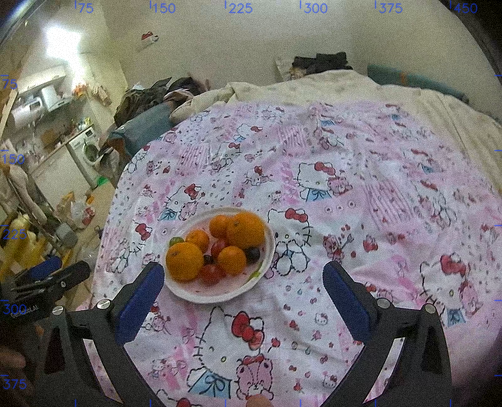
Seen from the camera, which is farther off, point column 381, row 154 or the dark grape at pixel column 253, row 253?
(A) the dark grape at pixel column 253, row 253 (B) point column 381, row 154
B
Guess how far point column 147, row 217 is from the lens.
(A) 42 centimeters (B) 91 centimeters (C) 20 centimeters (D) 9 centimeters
A
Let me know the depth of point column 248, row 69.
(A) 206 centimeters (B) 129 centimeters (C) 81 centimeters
B
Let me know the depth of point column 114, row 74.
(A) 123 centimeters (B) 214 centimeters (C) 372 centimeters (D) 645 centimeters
B
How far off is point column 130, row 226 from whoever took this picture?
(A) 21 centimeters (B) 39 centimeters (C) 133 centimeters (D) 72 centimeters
B
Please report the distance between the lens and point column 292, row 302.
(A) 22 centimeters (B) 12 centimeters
A
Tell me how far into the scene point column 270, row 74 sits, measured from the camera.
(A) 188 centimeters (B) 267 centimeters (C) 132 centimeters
C
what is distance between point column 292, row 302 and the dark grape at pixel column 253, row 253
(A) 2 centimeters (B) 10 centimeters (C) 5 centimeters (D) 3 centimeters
B
